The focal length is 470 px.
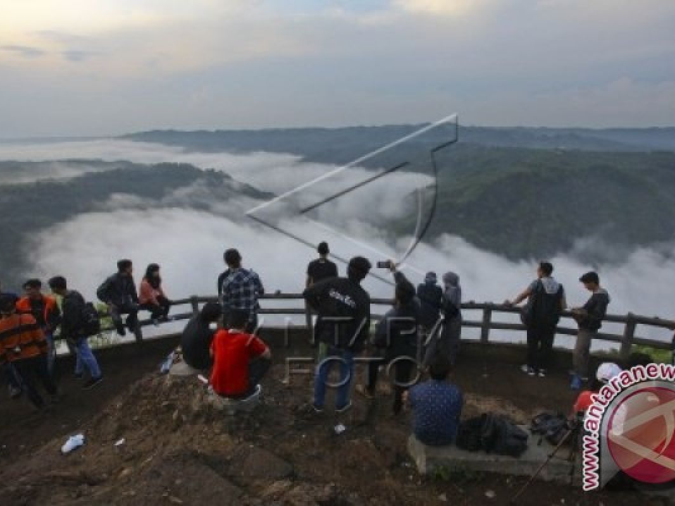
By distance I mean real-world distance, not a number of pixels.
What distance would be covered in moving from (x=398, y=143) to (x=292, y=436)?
14.3ft

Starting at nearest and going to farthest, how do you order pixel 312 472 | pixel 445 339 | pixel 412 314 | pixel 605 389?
pixel 605 389 → pixel 312 472 → pixel 412 314 → pixel 445 339

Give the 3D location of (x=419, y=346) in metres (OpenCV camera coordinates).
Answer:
(1.47, 1.66, 8.35)

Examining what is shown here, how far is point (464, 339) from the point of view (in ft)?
31.4

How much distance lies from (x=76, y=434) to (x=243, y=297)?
3.16 m

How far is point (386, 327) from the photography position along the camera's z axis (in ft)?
21.3

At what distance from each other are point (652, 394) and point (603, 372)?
1.85 feet

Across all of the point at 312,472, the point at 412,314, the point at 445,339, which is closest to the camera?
the point at 312,472

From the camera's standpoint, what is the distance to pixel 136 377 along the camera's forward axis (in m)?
9.16

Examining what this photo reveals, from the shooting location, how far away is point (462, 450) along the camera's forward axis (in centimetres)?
544

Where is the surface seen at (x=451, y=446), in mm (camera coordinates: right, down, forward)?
(1334, 2265, 5478)

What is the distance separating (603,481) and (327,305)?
12.0ft

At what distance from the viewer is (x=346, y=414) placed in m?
6.75

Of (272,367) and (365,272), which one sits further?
(272,367)

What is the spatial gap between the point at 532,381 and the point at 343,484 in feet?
15.9

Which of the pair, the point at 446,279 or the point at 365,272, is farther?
the point at 446,279

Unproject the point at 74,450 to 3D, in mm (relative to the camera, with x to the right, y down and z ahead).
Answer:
(-3723, 2792, 6786)

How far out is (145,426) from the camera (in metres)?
6.77

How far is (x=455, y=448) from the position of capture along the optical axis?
546 centimetres

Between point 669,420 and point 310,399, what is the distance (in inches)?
184

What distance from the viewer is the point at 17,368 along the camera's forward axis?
7.62m

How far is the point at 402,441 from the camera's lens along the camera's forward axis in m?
6.09

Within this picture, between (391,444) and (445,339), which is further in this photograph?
(445,339)
